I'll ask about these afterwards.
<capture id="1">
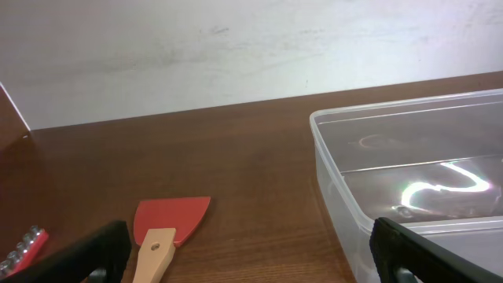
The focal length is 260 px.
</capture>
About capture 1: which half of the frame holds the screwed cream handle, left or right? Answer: left
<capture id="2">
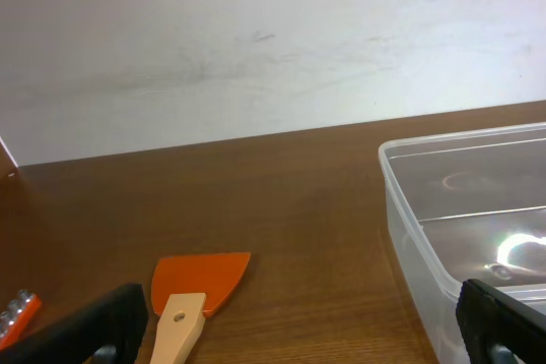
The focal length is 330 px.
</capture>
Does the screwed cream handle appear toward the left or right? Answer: left
